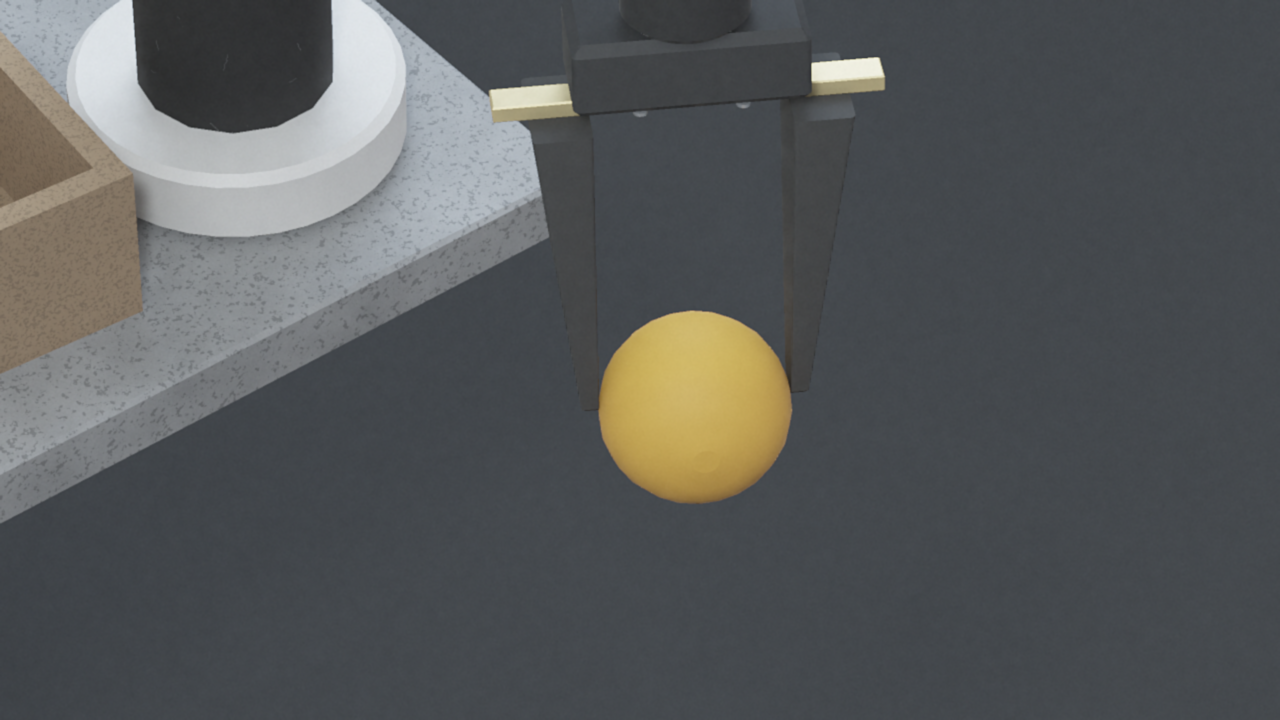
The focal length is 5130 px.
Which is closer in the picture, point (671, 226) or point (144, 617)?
point (144, 617)

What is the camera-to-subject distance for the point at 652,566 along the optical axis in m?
2.901

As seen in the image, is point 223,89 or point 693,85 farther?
point 223,89

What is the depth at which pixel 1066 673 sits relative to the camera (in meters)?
2.845

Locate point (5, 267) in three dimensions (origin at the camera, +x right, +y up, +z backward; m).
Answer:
(-0.251, 0.037, -2.033)

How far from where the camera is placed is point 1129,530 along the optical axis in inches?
115.23

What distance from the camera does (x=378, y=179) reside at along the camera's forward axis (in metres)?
2.147

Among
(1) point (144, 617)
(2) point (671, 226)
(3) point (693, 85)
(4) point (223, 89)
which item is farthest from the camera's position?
(2) point (671, 226)

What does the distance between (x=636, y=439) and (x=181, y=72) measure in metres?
0.437

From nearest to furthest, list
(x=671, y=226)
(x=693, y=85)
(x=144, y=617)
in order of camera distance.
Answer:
(x=693, y=85) → (x=144, y=617) → (x=671, y=226)

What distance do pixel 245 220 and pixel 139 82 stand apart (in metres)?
0.078

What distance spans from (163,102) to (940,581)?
2.894 feet

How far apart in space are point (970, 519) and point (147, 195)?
91.6cm

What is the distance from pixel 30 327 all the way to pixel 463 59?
1178 mm

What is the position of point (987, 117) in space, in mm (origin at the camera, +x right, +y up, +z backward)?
(216, 151, -3186)

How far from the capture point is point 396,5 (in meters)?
3.257

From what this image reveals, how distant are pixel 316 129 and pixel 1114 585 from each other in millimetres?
895

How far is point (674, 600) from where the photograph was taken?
288.2 cm

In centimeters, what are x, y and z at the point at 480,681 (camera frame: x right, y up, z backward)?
(-8.8, -17.8, -283.5)

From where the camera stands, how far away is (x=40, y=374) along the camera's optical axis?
206.8 centimetres

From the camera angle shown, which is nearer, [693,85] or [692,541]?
[693,85]

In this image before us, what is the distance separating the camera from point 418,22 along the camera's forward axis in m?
3.245

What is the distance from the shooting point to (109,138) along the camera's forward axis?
2121mm
